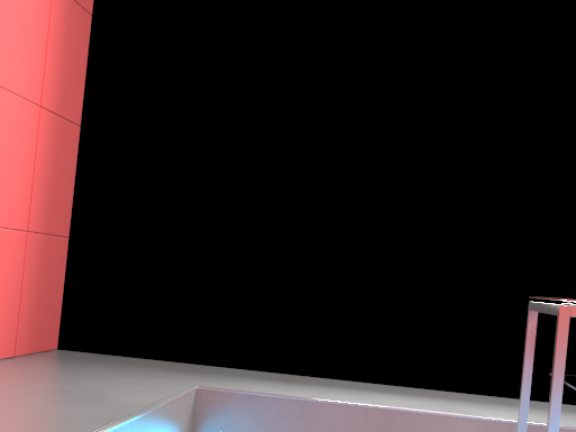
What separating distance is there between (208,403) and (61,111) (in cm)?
147

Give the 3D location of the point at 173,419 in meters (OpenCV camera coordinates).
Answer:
(-0.37, 0.66, 3.22)

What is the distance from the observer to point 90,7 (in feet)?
14.8

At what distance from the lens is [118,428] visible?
2.57 m

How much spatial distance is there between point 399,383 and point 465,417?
0.84 meters

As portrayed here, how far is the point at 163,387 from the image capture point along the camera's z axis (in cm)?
345

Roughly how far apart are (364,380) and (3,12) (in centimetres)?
207

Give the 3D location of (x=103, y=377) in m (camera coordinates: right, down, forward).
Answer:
(-0.66, 0.58, 3.58)

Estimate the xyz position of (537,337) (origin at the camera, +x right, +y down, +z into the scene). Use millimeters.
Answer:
(1069, 520, 4215)

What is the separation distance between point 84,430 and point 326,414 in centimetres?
124

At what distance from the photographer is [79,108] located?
4.47 metres

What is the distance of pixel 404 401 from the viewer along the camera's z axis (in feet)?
12.3

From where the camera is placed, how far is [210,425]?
3544 mm

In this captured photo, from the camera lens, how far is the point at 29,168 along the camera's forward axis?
3.96 m

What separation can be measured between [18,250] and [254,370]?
1.14 meters

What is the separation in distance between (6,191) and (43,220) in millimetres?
417

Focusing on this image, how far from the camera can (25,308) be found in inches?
159

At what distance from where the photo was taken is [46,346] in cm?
431
